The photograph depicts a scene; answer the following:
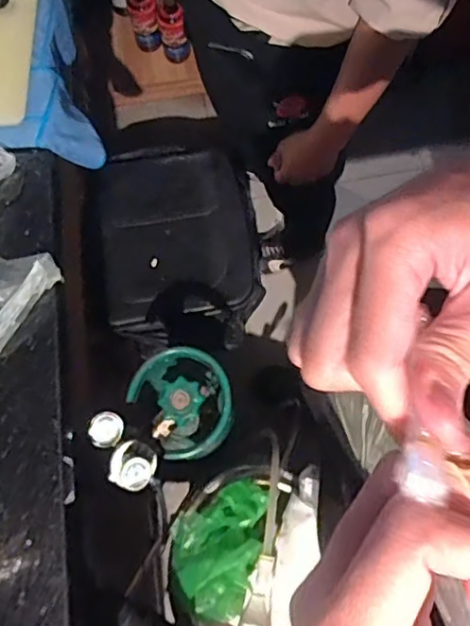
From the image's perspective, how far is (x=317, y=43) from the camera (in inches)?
24.36

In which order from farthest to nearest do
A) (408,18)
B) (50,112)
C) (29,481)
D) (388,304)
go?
(50,112) → (29,481) → (408,18) → (388,304)

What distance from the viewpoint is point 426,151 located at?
1.517m

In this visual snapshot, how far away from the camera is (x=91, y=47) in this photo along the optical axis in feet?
4.699

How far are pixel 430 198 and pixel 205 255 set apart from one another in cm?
91.7

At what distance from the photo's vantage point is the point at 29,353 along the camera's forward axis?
2.243 feet

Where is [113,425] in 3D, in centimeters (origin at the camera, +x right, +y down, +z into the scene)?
(-15.8, 13.3, 82.0)

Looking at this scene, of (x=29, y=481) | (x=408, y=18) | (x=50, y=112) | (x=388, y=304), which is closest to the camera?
(x=388, y=304)

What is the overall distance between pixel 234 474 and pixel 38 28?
2.302 feet

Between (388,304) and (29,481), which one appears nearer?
(388,304)

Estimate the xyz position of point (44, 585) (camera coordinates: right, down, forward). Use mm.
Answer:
(-178, 243, 634)

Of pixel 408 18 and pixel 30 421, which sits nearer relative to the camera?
pixel 408 18

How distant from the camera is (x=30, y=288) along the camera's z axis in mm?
644

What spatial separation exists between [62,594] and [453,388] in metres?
0.545

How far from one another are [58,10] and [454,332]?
850mm

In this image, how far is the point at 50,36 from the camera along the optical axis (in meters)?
0.783

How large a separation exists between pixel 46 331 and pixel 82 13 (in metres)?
1.073

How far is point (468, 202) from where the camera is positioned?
19.4 cm

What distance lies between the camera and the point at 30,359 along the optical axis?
68.3 cm

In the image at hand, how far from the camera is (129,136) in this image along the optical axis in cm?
156.8

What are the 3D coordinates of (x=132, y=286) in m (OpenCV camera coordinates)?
(-0.183, -0.061, 1.053)

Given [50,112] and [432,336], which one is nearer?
[432,336]

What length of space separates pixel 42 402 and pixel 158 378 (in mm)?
214
